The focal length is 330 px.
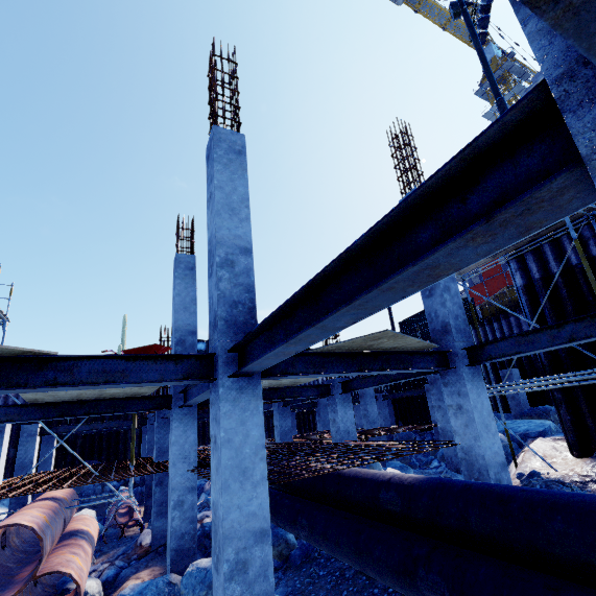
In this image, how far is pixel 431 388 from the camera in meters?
13.5

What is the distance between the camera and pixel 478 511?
3.55 meters

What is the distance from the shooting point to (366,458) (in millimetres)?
5935

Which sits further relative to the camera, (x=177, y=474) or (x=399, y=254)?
(x=177, y=474)

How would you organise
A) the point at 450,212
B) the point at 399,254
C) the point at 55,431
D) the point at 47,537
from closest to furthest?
the point at 450,212 → the point at 399,254 → the point at 47,537 → the point at 55,431

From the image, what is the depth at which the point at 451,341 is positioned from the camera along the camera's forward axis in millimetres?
7056

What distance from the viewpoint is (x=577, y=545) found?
2711mm

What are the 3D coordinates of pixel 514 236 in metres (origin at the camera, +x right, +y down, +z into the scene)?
(0.98, -0.28, 1.47)

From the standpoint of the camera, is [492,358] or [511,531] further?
[492,358]

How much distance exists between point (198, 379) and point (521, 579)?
4102 mm

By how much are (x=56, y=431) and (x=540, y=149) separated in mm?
19916

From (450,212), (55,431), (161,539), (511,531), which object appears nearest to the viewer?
(450,212)

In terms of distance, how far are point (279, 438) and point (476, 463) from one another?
390 inches

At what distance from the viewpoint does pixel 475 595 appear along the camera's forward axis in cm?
317

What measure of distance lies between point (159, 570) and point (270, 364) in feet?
32.7

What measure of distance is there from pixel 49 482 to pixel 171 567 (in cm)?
443

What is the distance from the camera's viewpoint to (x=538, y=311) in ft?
31.1

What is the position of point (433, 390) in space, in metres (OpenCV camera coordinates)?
(5.60, 3.83, 13.41)

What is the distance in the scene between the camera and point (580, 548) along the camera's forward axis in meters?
2.69

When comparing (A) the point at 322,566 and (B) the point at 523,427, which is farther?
(B) the point at 523,427

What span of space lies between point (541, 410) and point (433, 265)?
17147 millimetres

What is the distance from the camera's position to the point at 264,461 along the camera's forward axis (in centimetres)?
447

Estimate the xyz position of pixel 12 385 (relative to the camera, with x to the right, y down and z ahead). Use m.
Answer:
(-3.21, 0.99, 3.88)
